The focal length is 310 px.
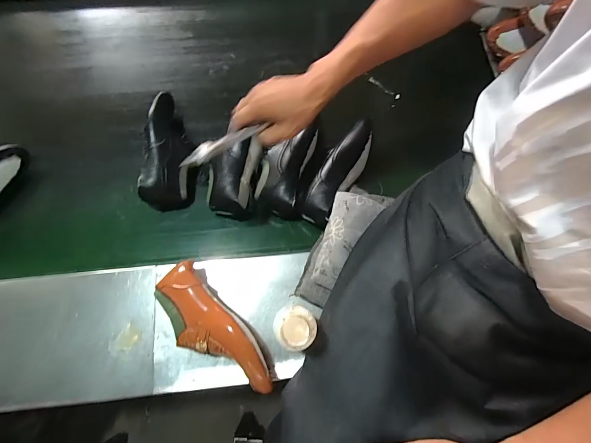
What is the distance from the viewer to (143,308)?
1.866 ft

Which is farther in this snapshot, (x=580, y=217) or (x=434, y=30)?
(x=434, y=30)

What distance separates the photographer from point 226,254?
62.9 cm

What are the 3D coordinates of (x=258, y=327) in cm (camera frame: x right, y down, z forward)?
(-6.7, 19.1, 55.2)

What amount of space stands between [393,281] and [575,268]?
192 millimetres

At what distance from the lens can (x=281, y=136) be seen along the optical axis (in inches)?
17.54

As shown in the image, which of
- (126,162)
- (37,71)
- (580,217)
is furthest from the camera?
(37,71)

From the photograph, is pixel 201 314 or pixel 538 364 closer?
pixel 538 364

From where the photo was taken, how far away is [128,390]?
51.9 centimetres

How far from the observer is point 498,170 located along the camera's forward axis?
0.302 metres

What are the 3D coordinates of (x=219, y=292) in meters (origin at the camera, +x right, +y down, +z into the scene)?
(-0.145, 0.136, 0.583)

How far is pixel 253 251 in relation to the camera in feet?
2.073

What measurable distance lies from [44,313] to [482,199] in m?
0.760

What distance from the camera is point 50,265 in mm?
648

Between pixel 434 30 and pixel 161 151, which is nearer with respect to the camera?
pixel 434 30

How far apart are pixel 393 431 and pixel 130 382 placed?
16.86 inches

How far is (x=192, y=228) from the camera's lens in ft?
2.142

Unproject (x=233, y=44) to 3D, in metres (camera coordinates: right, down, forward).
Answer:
(-0.164, -0.467, 0.804)

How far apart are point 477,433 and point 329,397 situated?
19.3 cm

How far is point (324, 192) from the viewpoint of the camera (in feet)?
1.972

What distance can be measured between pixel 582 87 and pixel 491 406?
0.383 metres

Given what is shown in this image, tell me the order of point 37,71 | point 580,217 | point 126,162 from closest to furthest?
point 580,217 → point 126,162 → point 37,71

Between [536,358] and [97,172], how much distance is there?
875mm
